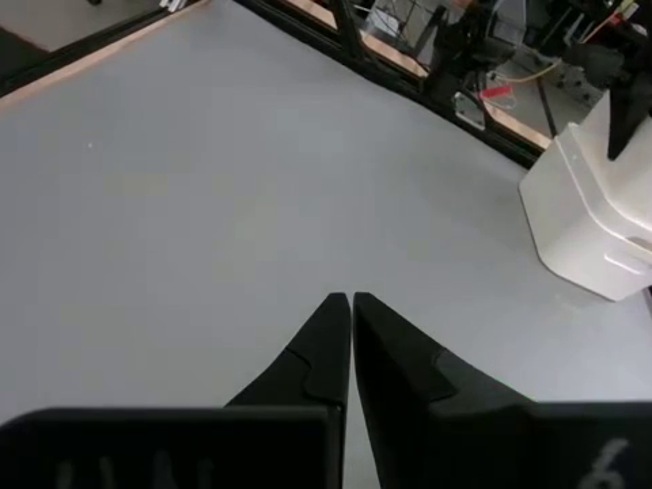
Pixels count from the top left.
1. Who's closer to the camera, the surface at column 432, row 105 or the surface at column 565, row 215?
the surface at column 565, row 215
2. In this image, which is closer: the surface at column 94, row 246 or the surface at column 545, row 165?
the surface at column 94, row 246
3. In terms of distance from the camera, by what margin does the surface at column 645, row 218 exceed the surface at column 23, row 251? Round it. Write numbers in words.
seven inches
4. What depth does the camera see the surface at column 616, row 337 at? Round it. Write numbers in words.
nineteen inches
